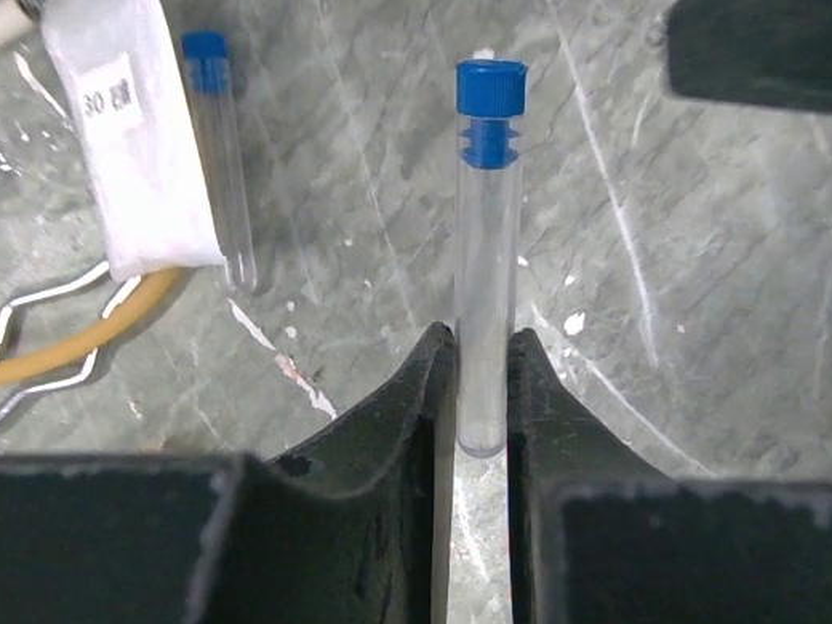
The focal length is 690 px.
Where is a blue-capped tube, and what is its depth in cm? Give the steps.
Location: (205, 44)
Opposite edges: (201, 30), (241, 293)
Size in pixels = sqrt((241 - 201)**2 + (293 - 30)**2) = 266 px
Physical size ~ 8.4 cm
Distance from the camera = focal length * physical size / size in pixels = 690 * 8.4 / 266 = 21.8 cm
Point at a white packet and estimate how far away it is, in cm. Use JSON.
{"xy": [106, 31], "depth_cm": 19.4}
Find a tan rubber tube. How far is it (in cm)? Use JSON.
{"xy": [21, 367], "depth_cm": 21.2}
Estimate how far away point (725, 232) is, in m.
0.242
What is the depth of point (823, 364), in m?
0.249
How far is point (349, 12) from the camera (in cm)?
22.5
